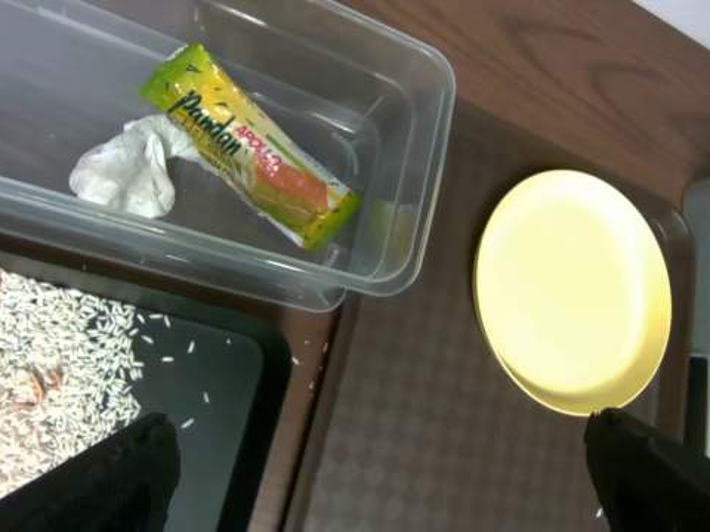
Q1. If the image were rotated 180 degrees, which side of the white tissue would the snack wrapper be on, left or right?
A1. left

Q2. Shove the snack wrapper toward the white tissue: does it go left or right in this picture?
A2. left

